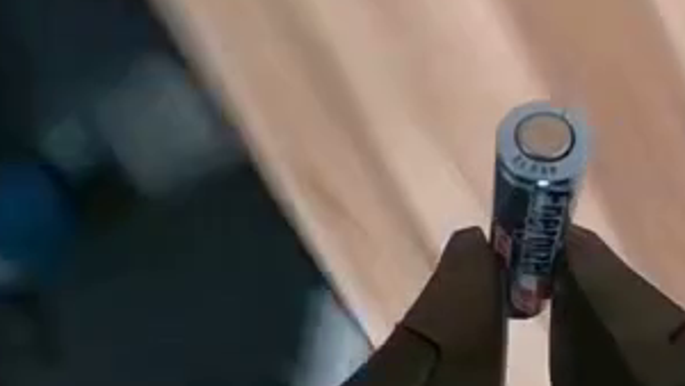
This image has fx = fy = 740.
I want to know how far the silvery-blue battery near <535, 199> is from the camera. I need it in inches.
About 3.2 inches.

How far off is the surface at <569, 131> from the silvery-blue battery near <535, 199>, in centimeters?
approx 0.9 centimeters

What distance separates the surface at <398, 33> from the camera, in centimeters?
The depth is 23.8 centimeters.

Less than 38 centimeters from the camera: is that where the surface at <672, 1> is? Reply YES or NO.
YES.

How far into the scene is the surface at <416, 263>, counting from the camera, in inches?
The surface at <416, 263> sits about 12.0 inches away.

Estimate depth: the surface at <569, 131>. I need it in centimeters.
Around 8.0 centimeters.

